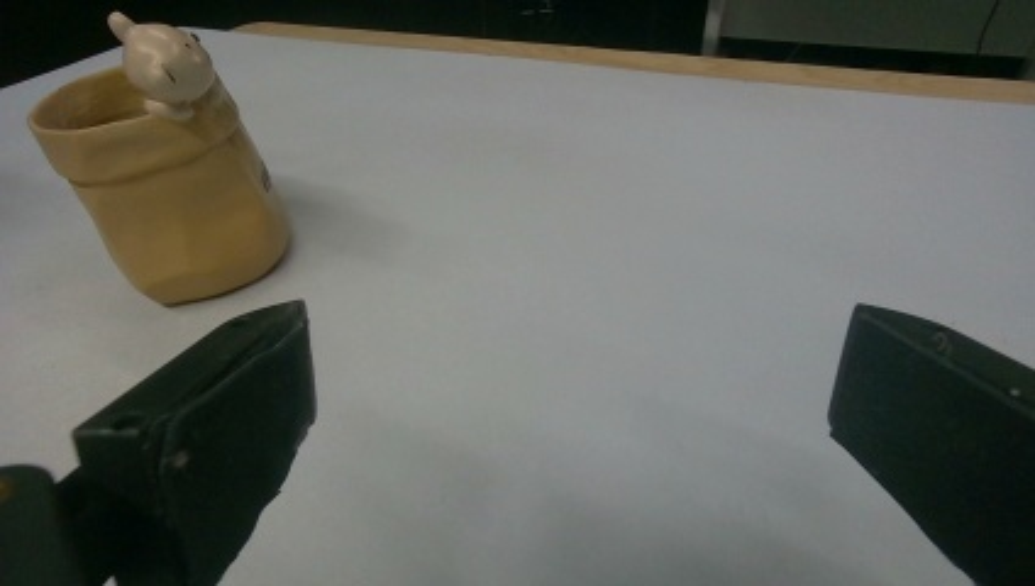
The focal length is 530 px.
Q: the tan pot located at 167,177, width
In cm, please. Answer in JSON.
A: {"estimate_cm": 6.4}
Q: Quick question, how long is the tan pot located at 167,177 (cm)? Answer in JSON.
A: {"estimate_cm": 10.8}
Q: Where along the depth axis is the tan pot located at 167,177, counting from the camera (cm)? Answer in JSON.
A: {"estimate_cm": 19.4}
